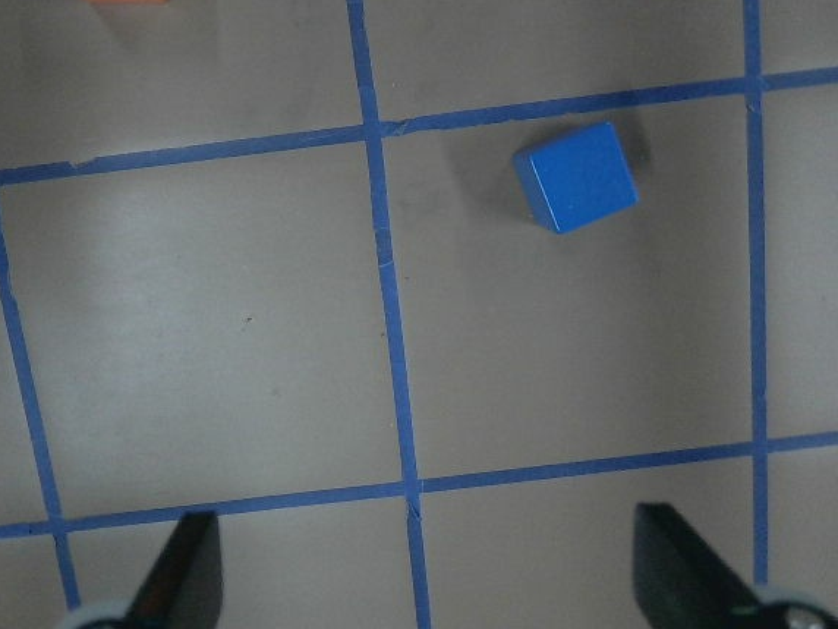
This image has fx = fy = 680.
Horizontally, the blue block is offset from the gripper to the right.
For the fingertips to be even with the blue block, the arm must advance 232 mm.
